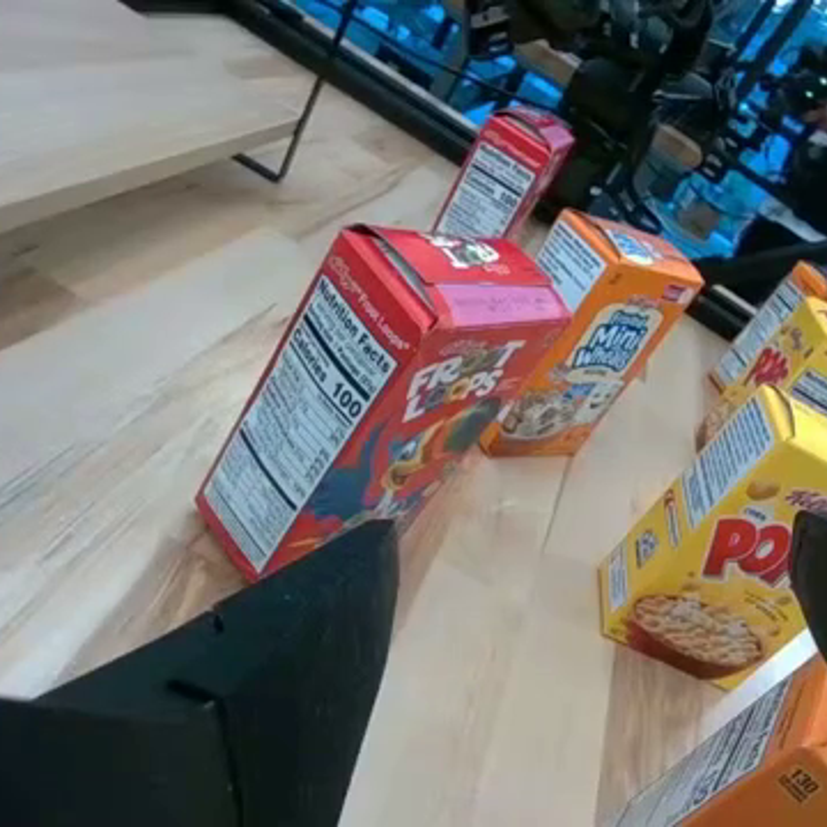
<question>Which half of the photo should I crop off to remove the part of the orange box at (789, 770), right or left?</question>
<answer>right</answer>
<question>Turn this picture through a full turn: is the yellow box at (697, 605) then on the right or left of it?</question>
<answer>right</answer>
